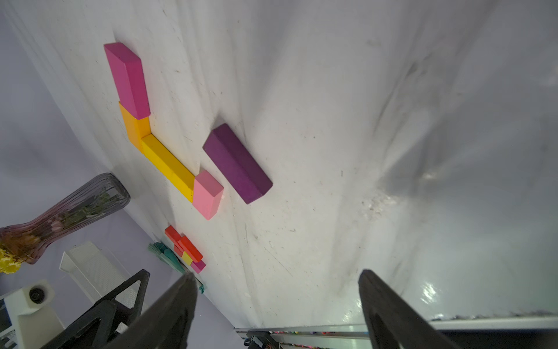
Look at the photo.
The depth at point (273, 204) is 17.2 centimetres.
Measured from the camera, point (450, 143) is 7.9 centimetres away.
Comparing how far point (284, 120) and point (213, 158) are from the camera, the farther is point (213, 158).
The image puts point (392, 19) at a depth of 7.0 centimetres.
From the lens, point (159, 85) is about 17.9 centimetres away.
In this image, the depth of point (237, 307) is roughly 49.8 centimetres.
